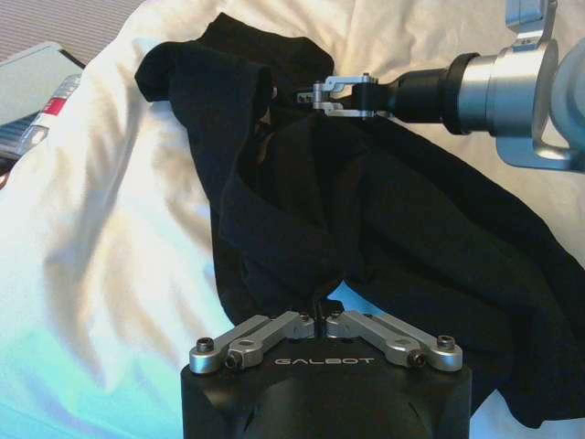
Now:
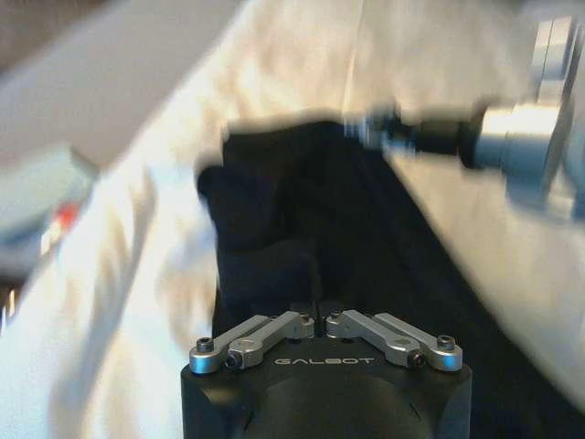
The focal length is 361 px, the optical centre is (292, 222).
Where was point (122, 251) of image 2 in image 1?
[114, 126]
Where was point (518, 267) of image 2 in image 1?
hidden
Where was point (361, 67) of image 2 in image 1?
out of view
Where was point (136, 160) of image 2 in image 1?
[127, 34]
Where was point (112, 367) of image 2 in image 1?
[110, 240]
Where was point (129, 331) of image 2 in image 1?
[126, 206]
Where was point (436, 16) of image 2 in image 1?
out of view
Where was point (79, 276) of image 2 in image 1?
[69, 149]
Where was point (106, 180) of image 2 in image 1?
[94, 56]
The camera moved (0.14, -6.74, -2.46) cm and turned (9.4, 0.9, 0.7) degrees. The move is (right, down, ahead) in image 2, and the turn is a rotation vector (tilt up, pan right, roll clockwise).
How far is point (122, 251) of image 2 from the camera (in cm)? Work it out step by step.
Same point in image 1: (114, 126)
Lens distortion: small
With the camera's turn undone = (114, 126) rotated by (-9.4, -0.9, -0.7) degrees = (111, 189)
Parallax in y = 189 - 251 = -62 px
Pixels from centre = 189 - 222 = -33 px
Depth = (focal length * move down - pixels from centre * move ahead) / parallax = (361 * (-6.74) - (-33) * (-2.46)) / (-62) = (-2433.14 - 81.18) / (-62) = -2514.32 / (-62) = 40.6 cm
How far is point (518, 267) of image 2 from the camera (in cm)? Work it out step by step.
Same point in image 1: hidden, so can't triangulate
Estimated depth ~ 49.5 cm
